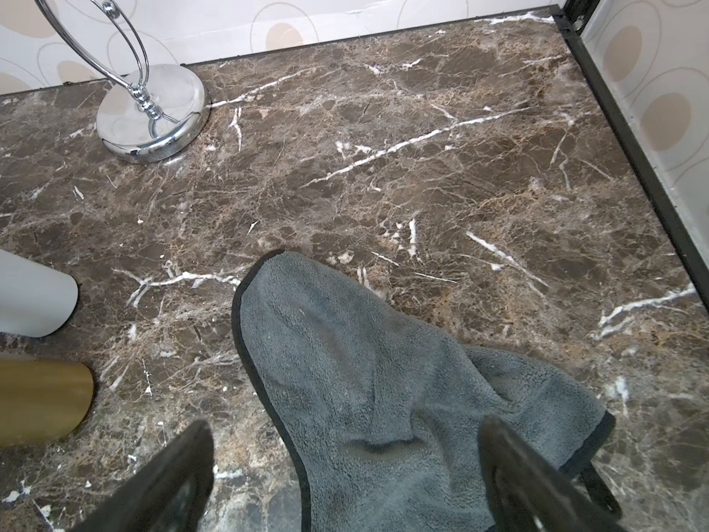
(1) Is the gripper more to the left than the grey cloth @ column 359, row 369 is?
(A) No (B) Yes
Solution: B
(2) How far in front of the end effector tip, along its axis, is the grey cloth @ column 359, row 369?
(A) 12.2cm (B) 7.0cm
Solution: A
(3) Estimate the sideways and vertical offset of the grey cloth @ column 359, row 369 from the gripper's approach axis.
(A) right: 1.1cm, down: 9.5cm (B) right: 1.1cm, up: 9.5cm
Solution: A
